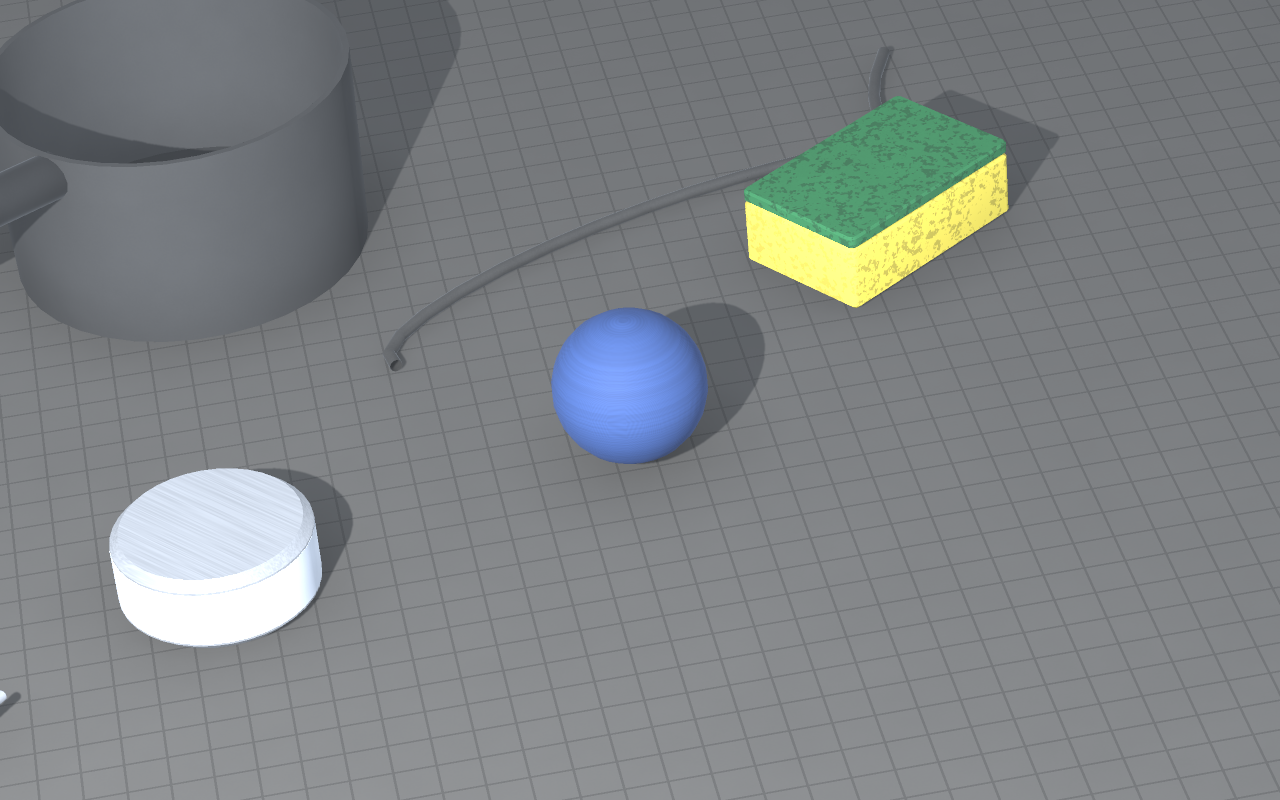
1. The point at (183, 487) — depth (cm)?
177
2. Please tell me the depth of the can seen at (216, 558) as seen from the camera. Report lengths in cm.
173
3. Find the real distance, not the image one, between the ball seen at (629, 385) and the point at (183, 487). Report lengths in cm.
19
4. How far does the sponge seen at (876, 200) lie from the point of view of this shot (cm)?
190
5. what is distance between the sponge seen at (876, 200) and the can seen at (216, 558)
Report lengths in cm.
36
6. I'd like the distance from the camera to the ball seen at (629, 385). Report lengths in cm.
178
